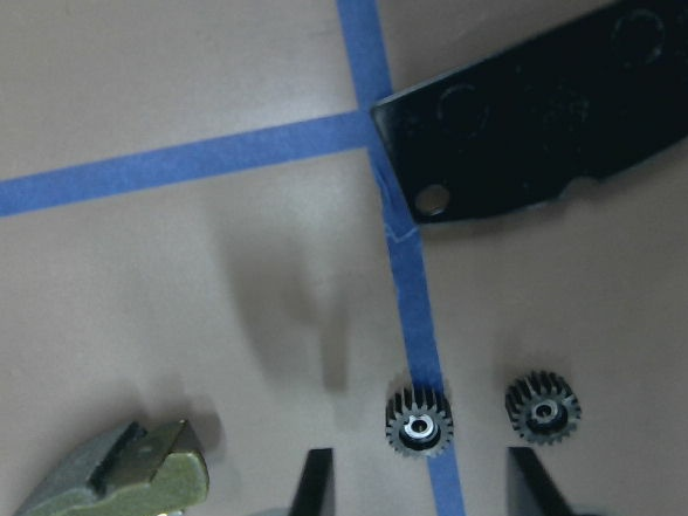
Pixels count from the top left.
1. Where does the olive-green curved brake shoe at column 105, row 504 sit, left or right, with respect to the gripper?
left
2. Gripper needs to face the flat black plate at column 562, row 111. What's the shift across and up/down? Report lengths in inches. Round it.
right: 1 inch, up: 4 inches
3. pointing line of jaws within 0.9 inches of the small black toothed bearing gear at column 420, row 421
yes
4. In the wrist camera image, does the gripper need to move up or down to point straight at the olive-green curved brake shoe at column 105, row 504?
down
